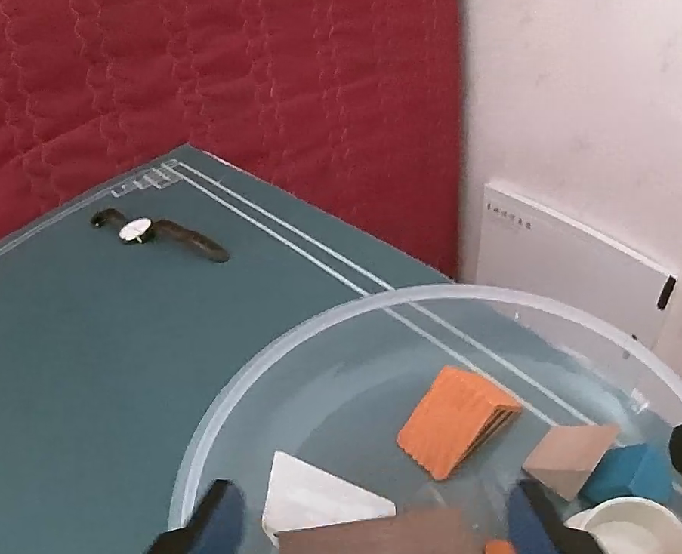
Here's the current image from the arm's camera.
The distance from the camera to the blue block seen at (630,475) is fifteen centimetres.
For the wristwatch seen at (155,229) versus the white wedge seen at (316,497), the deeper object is the wristwatch.
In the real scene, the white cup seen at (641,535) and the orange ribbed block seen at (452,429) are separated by nine centimetres, point to point.
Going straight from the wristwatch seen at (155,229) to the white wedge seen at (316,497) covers twenty-eight centimetres.
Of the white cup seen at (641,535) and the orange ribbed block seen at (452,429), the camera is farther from the orange ribbed block.
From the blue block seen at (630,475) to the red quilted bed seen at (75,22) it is sixty centimetres.
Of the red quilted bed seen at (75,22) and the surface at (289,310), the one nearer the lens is the surface at (289,310).
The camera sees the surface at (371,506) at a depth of fifteen centimetres.
